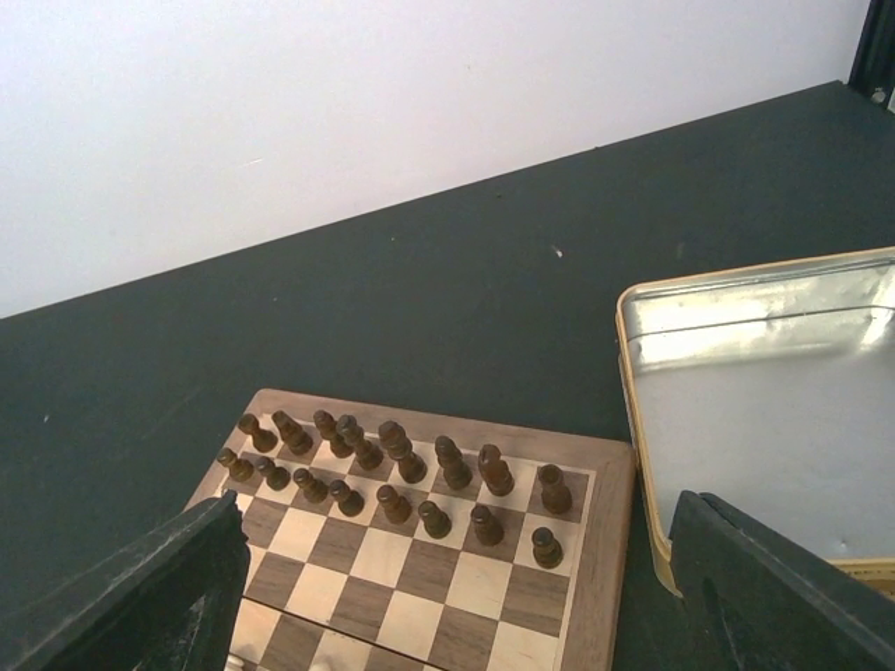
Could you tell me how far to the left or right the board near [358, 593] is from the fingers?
52 millimeters to the left
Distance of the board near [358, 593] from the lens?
306 millimeters
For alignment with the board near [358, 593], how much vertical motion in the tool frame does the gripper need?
192 millimeters down
